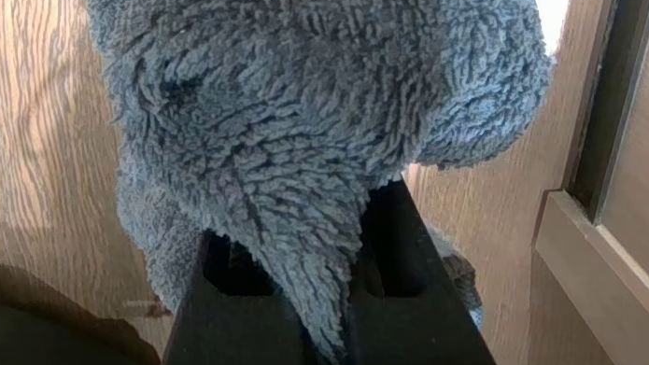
The spot at column 494, row 197 is at a depth of 20.5 inches.
The distance from the camera to the spot at column 116, row 324 comes out to 21.7 inches.
The depth at the spot at column 641, row 175 is 17.2 inches.
The photo places the spot at column 15, row 131 at a depth of 17.9 inches.
In this image, the depth of the spot at column 98, row 231 is roughly 19.8 inches.
The depth at the spot at column 607, row 194 is 18.7 inches.
